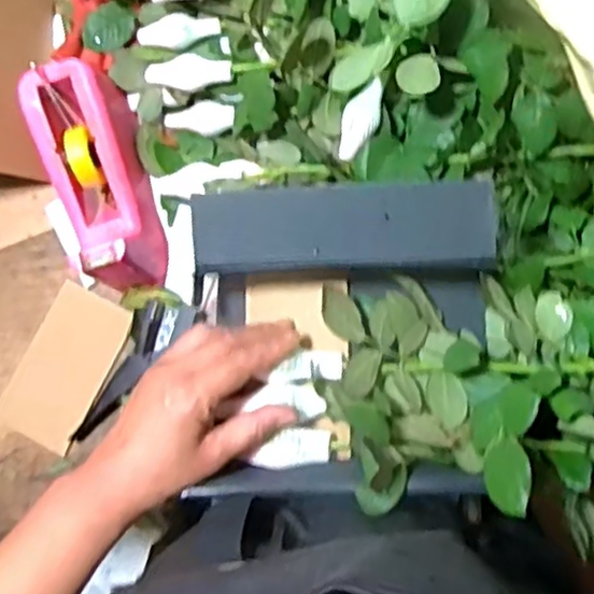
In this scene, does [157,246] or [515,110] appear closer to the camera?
[515,110]

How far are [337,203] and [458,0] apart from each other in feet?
0.801

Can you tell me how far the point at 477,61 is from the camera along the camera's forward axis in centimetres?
58.8

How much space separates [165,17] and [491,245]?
1.340ft

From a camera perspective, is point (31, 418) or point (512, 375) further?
point (31, 418)

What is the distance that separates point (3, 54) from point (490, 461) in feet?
1.792

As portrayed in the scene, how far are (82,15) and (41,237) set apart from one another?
0.226 m

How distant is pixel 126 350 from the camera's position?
0.704m

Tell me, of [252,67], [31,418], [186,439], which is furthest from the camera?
[31,418]

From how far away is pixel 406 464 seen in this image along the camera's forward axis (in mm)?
512

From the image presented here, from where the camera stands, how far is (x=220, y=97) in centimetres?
68.1

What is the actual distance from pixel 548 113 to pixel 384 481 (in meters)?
0.313

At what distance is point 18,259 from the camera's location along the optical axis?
2.387ft

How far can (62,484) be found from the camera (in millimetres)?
516

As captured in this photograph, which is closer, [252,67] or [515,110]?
[515,110]

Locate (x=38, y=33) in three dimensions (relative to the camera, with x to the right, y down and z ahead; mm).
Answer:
(-258, -262, 695)

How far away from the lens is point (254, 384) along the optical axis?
22.05 inches

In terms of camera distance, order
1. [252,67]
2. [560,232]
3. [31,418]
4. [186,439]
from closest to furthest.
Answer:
1. [186,439]
2. [560,232]
3. [252,67]
4. [31,418]

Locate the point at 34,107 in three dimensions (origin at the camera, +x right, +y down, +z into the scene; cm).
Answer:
(-22.9, -16.8, 62.6)

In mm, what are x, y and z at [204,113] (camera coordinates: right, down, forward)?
(-89, -179, 682)

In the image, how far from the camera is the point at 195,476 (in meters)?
0.513

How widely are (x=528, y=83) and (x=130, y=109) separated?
36.8 cm

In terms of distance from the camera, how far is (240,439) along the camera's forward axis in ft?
1.714
